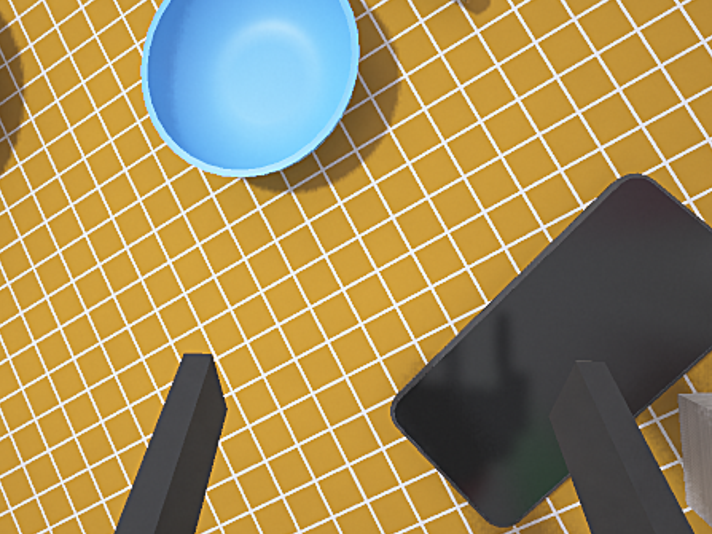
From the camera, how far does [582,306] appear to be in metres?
0.182

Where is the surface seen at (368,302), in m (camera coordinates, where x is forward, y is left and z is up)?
(0.206, -0.006, -0.016)

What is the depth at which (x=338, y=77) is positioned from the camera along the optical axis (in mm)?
199

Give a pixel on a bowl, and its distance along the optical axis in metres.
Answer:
(250, 64), 0.214 metres

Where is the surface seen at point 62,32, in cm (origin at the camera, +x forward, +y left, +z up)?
(23.8, 15.4, 12.3)

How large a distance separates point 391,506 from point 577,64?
0.206 m

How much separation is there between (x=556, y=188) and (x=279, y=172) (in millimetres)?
123

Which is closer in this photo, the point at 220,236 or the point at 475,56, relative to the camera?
the point at 475,56

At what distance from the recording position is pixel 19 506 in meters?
0.237

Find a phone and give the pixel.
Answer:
(561, 311)

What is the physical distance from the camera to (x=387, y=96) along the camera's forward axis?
0.206 m

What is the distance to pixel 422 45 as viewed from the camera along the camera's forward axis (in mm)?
203

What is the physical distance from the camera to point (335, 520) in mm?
206

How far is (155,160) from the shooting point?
226 millimetres

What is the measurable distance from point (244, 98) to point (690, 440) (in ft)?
0.771

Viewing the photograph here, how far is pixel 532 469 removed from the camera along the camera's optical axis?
184mm

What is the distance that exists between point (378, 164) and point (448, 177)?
1.25 inches
